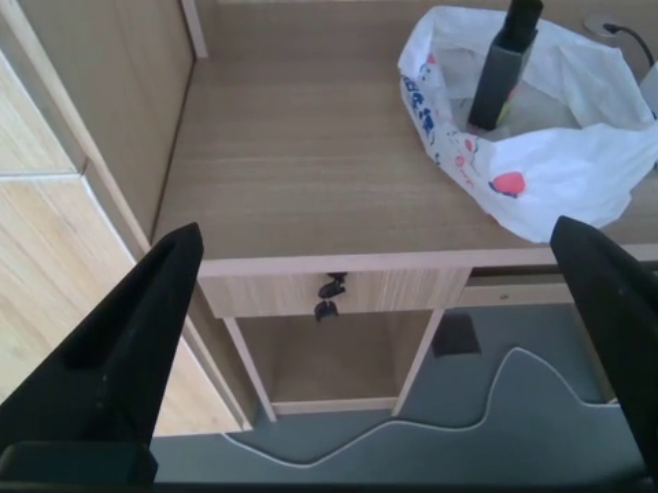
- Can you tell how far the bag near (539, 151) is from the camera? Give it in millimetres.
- It's roughly 371 mm from the lens.
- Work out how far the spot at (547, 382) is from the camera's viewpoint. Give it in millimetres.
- Roughly 1077 mm from the viewpoint.
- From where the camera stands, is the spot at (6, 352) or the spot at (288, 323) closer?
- The spot at (6, 352), by the look of it.
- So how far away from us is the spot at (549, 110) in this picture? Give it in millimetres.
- Depth: 553 mm.
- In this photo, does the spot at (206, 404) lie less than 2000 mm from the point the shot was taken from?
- yes
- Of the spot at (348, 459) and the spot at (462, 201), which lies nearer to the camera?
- The spot at (462, 201) sits closer.
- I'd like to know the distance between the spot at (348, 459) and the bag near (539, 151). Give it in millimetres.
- Straight line: 810 mm.
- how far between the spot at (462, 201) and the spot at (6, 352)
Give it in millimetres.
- That's roughly 575 mm.
